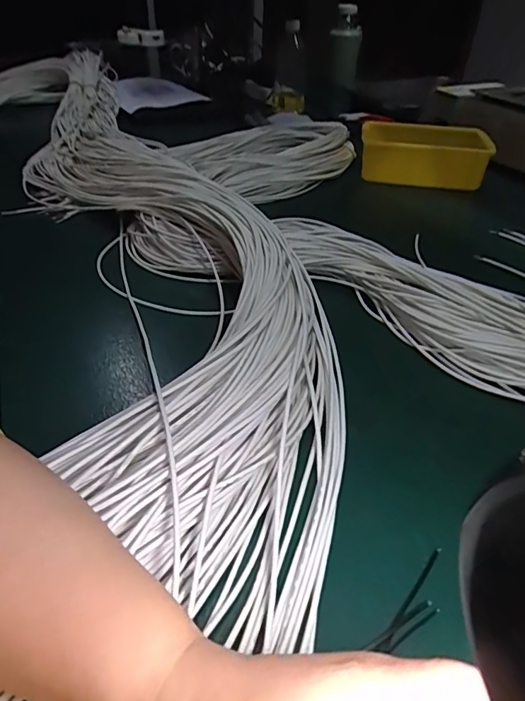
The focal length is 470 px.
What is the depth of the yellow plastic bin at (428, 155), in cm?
78.6
